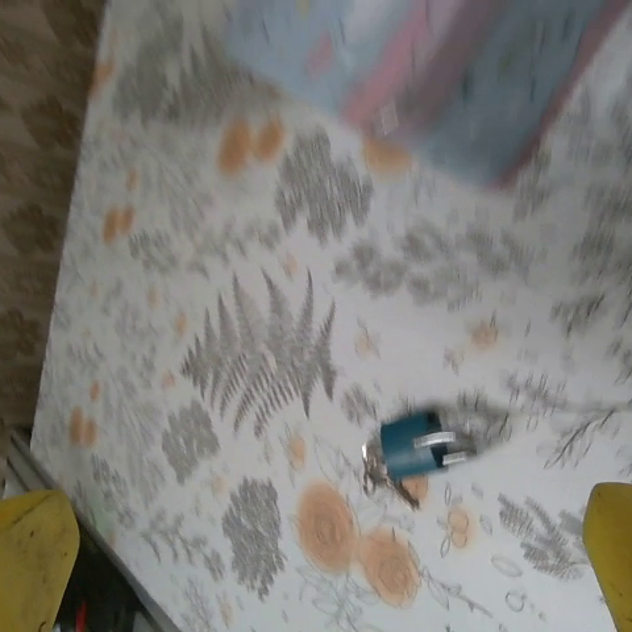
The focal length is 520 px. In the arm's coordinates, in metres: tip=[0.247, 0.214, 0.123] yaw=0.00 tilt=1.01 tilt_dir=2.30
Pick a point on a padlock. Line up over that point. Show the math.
Padlock: at (416, 445)
Where the gripper would land: (579, 475)
Offset right in the image ≈ -0.055 m
Offset up in the image ≈ 0.010 m
Image right, in the arm's axes = (cos(yaw), sin(yaw)) = (cos(0.00), sin(0.00)) = (1.000, 0.000)
Image up, in the arm's axes = (-sin(yaw), cos(yaw)) = (0.000, 1.000)
Move = offset right · image right + offset up · image up = -0.055 · (1.000, 0.000) + 0.010 · (0.000, 1.000) = (-0.055, 0.010) m
Target = tip + move = (0.247, 0.214) + (-0.055, 0.010) = (0.192, 0.224) m
Length of the move = √((-0.055)² + 0.010²) = 0.056 m
Lined up to begin with (within 0.02 m)? 0.056 ≥ 0.02, so no
